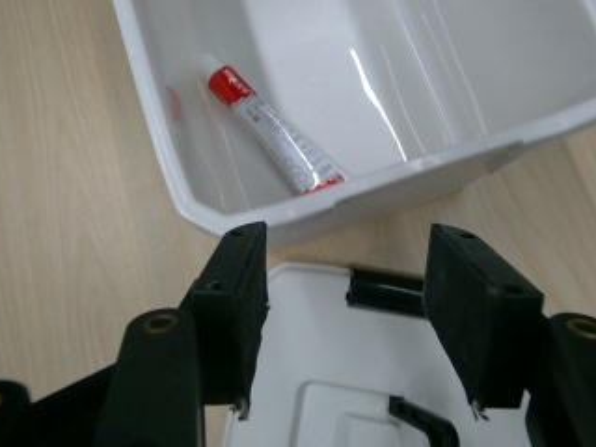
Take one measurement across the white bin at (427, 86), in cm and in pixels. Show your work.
Physical size ≈ 14.9 cm
Edges: (148, 122), (587, 122)
Size in pixels = 587 - 148 = 439 px
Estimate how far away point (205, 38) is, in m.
0.298
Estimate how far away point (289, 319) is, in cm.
23.4
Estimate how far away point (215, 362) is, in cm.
7.4
